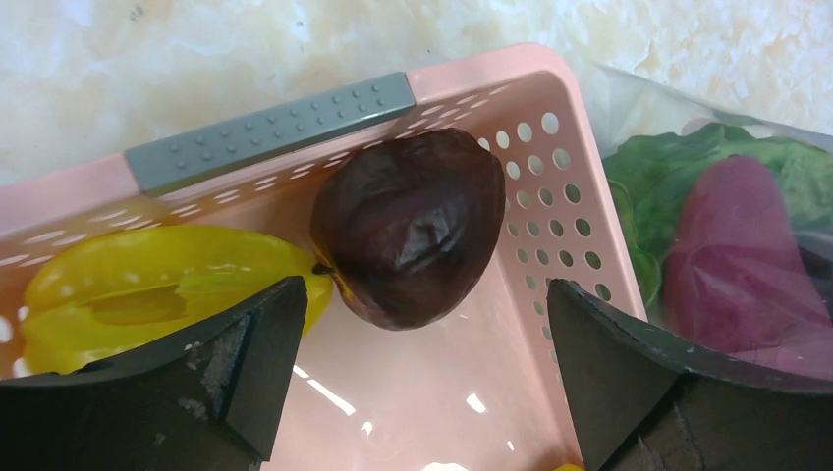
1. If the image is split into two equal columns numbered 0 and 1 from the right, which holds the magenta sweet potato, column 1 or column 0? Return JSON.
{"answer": "column 0"}
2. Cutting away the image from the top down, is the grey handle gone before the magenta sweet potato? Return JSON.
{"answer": "yes"}
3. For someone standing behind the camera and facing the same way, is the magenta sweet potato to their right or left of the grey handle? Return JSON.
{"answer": "right"}
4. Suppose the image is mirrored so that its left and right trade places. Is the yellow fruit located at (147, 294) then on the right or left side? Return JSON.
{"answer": "right"}
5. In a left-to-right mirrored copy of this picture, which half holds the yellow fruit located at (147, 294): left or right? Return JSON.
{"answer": "right"}
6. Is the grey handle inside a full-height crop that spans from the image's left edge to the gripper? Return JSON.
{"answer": "yes"}
